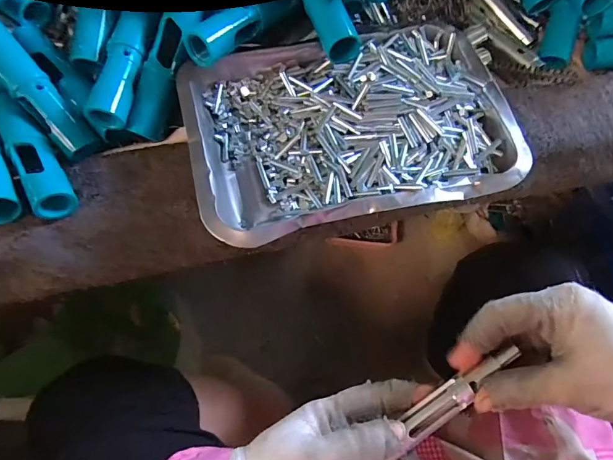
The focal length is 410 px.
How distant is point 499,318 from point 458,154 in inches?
5.60

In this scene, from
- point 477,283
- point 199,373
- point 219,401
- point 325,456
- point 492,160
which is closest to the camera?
point 325,456

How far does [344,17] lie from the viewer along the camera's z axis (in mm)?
342

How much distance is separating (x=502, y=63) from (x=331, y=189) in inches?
9.58

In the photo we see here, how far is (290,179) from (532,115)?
9.18 inches

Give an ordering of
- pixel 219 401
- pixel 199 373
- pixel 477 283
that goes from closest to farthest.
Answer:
pixel 477 283
pixel 219 401
pixel 199 373

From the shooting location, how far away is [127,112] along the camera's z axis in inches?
13.06

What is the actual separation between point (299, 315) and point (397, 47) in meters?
0.638

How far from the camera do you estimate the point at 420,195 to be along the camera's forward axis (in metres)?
0.297

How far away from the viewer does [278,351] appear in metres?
0.876

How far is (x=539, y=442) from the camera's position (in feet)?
1.231

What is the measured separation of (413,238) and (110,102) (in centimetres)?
78.1

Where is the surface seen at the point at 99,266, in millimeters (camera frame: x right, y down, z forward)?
(-168, 30, 344)

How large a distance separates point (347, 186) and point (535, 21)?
305mm

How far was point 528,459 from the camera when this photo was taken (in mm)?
375

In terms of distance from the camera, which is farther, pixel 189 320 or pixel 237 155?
pixel 189 320

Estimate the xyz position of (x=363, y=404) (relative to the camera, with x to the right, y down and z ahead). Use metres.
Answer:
(0.037, 0.112, 0.263)

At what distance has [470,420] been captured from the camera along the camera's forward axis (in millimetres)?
413

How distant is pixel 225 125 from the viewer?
0.350 metres

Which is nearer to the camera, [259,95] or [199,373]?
[259,95]

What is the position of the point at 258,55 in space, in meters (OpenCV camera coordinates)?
(-0.042, -0.154, 0.368)

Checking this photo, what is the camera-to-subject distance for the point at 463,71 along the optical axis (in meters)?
0.355

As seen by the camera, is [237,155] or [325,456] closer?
[325,456]
